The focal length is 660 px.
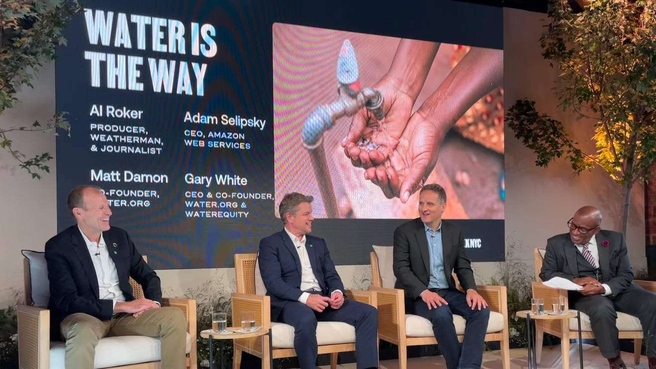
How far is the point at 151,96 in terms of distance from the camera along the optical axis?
477cm

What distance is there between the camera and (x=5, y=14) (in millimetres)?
3604

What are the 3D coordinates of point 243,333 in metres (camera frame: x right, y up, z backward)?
(-0.44, -0.78, -3.45)

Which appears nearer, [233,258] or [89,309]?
[89,309]

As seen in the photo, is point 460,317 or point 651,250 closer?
point 460,317

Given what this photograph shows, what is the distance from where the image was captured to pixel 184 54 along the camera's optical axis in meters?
4.89

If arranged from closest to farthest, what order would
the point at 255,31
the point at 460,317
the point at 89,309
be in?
the point at 89,309 → the point at 460,317 → the point at 255,31

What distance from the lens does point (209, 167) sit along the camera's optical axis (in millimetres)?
4914

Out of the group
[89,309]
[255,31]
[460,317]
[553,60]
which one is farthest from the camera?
[553,60]

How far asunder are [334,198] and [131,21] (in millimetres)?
2040

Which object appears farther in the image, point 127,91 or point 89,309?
point 127,91

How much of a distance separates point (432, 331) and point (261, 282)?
114 cm

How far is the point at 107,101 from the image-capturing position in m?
4.61

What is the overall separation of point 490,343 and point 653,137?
229 cm

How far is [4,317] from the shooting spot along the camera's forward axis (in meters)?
4.26

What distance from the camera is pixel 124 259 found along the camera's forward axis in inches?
151

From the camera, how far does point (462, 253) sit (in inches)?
181

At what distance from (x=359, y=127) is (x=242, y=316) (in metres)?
2.35

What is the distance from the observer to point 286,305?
13.2 ft

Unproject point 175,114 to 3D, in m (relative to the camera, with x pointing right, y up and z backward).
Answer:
(-1.11, 0.51, -4.83)

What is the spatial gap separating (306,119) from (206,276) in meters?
1.45

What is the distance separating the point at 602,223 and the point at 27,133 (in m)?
5.51

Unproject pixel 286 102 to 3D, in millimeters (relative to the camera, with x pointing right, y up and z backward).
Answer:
(-327, 646, -5211)
